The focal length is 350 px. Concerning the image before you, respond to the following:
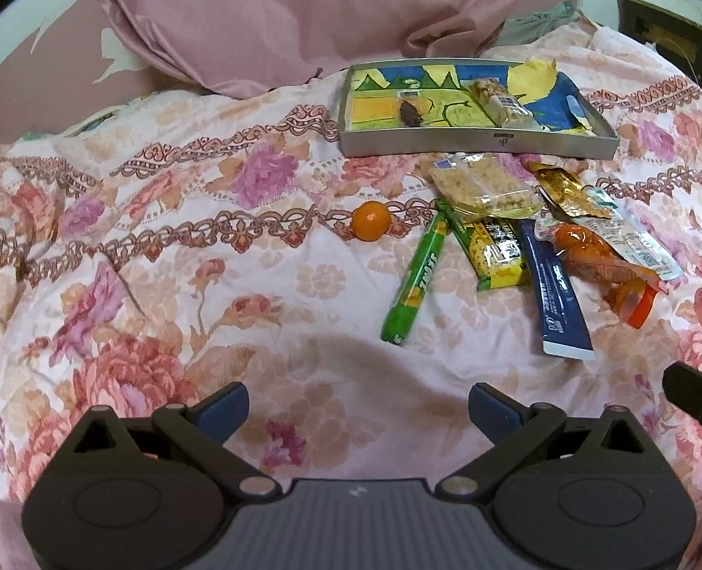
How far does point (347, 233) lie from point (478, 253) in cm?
11.2

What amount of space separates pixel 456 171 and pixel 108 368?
35.2 cm

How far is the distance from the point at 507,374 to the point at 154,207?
39.0cm

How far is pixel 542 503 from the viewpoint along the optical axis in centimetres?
4.4

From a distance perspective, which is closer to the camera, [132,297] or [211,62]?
[132,297]

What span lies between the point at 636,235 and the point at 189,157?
0.54 m

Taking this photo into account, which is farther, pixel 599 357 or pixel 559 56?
pixel 559 56

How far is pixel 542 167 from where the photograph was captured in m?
0.33

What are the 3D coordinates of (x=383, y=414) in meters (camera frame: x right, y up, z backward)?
(0.019, -0.077, -0.195)

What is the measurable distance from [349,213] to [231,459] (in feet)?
0.91

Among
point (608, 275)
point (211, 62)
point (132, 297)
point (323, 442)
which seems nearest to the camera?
point (323, 442)

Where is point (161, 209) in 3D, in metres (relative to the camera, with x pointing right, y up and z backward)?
(-0.216, 0.088, -0.345)

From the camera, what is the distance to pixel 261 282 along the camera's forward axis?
0.26m

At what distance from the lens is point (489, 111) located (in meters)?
0.40

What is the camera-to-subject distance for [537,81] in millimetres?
447

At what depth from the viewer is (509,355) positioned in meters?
0.21

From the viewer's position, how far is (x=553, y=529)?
3.7 cm

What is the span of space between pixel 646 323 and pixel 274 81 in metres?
0.76

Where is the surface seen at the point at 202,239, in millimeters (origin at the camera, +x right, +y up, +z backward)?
(-145, 46, -315)

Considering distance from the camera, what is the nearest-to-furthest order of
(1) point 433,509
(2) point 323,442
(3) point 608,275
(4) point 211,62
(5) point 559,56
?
(1) point 433,509, (2) point 323,442, (3) point 608,275, (5) point 559,56, (4) point 211,62

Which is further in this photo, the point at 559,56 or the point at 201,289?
the point at 559,56

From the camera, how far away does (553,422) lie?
74 mm

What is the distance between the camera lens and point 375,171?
0.36 metres
